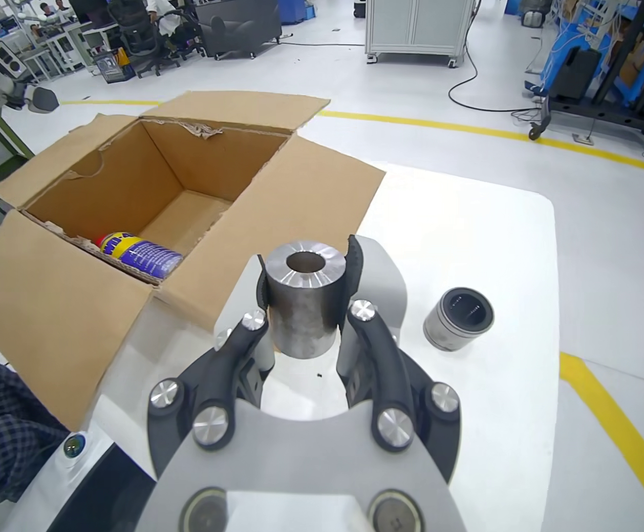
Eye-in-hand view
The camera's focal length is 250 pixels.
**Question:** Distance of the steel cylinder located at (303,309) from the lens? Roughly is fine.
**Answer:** Roughly 11 cm

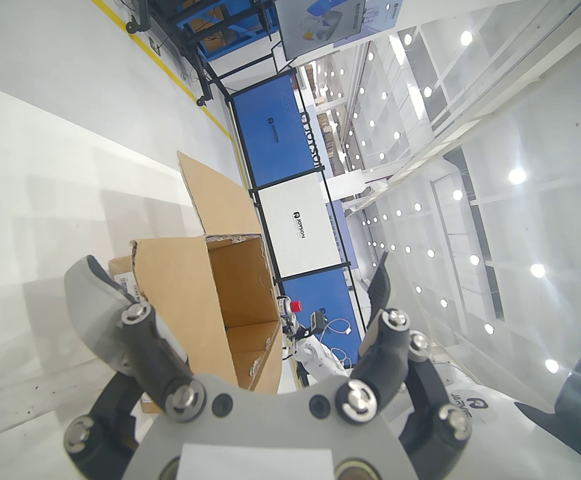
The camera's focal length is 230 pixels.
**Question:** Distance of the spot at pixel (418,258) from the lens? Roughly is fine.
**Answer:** Roughly 625 cm

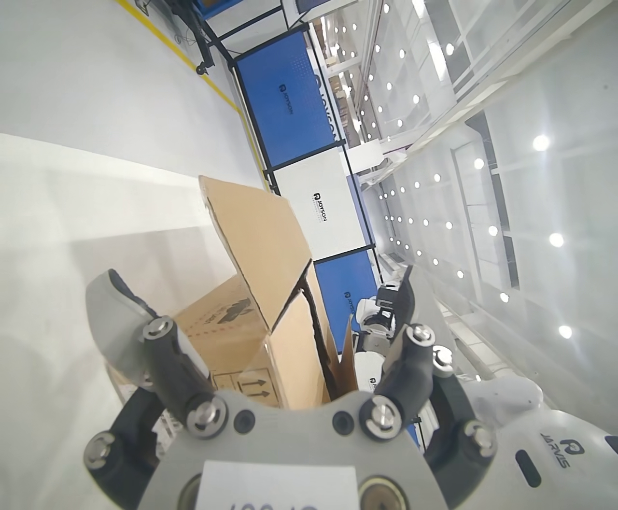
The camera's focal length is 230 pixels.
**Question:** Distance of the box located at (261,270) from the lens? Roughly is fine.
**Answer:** Roughly 19 cm

